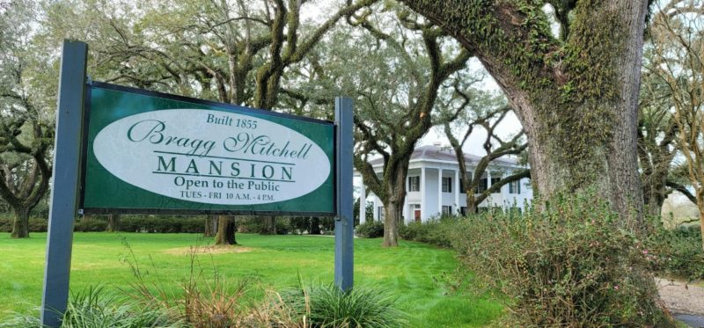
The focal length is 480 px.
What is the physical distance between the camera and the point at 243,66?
1653 cm

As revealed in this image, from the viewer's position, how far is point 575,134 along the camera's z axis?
5176 mm

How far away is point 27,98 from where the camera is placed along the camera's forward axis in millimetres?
17484

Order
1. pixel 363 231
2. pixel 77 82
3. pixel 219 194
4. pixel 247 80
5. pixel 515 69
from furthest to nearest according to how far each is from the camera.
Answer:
pixel 363 231 → pixel 247 80 → pixel 515 69 → pixel 219 194 → pixel 77 82

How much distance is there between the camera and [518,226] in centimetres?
409

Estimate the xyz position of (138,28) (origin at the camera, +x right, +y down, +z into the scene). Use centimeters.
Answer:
(-617, -392, 1381)

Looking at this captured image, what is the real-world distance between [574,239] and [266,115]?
2.66m

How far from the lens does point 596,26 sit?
17.2 feet

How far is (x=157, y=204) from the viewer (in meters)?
3.42

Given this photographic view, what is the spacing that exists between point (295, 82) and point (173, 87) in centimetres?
486

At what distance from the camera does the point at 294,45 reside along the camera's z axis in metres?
14.9

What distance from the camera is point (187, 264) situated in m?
10.8

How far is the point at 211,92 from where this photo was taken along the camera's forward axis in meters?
18.1

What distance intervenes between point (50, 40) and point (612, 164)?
14139 mm

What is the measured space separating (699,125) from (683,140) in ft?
1.44

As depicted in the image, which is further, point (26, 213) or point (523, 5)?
point (26, 213)

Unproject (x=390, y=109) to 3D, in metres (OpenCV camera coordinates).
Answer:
(1.46, -2.09, 18.27)

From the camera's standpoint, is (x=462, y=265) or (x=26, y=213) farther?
(x=26, y=213)

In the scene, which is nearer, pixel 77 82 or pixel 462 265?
pixel 77 82

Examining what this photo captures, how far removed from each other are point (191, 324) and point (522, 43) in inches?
178

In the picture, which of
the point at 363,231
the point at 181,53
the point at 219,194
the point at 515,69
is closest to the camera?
the point at 219,194

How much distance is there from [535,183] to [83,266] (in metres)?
9.40

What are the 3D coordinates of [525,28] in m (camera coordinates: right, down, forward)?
(2.01, -1.57, 5.52)
